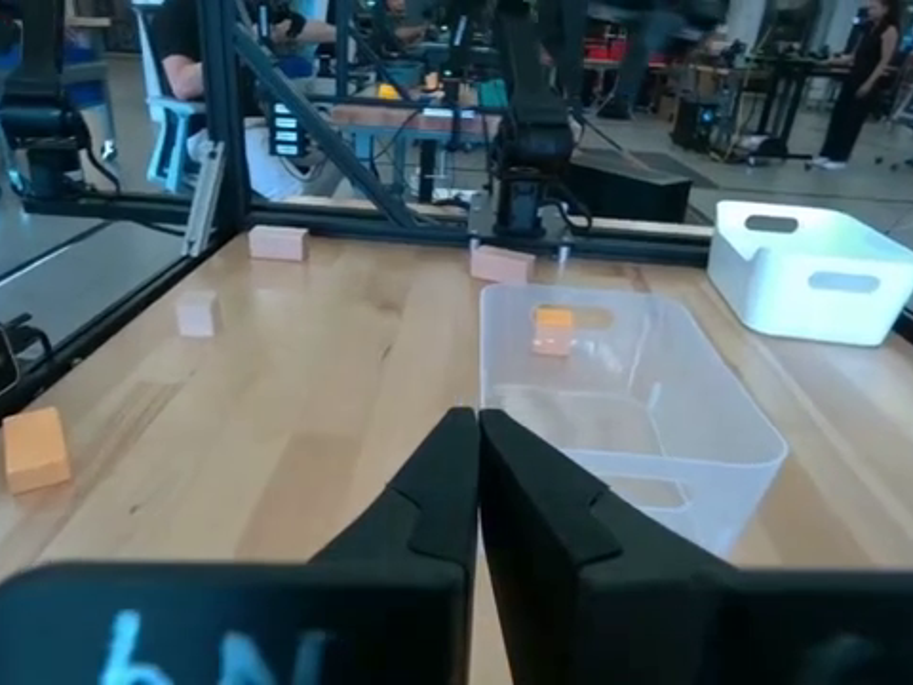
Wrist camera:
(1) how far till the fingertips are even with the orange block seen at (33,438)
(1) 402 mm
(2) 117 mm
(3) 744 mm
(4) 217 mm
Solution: 4
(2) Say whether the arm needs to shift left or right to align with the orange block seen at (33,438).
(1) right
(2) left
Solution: 2
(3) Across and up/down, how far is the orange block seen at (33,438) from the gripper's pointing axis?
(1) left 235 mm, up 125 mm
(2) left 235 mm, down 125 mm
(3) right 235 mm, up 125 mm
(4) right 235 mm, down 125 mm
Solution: 2
